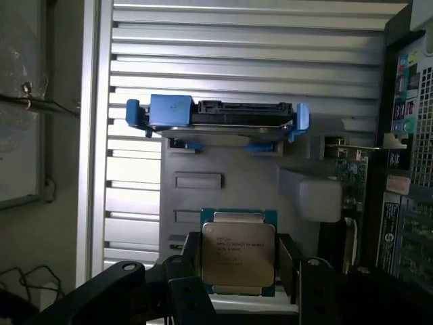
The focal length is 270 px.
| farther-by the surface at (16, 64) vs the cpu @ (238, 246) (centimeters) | 85.6 |
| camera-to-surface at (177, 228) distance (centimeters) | 32.5 |
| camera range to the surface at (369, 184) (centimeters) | 30.6 |
